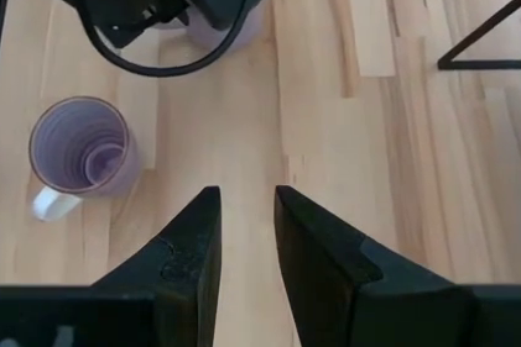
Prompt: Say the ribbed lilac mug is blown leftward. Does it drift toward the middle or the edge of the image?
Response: the edge

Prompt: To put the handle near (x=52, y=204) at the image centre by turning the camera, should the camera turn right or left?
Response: left

